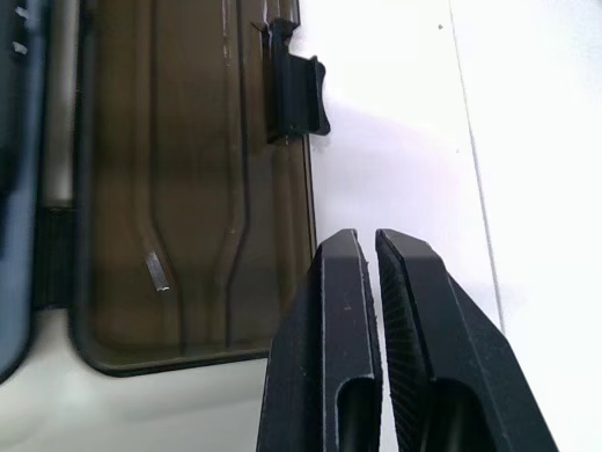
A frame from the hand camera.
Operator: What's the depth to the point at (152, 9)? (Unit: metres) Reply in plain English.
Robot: Roughly 0.150 metres.
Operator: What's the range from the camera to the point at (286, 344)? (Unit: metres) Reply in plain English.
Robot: Maybe 0.068 metres.
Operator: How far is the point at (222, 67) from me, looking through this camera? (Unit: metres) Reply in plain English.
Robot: The camera is 0.165 metres from the point at (222, 67).
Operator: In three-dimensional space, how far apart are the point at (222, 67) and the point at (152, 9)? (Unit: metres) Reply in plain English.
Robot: Looks like 0.030 metres.
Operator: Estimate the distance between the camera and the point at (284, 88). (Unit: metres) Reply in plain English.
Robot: About 0.173 metres.
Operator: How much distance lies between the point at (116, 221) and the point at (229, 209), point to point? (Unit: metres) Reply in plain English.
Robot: Estimated: 0.039 metres.
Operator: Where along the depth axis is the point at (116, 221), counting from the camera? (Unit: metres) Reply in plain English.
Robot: Close to 0.129 metres.
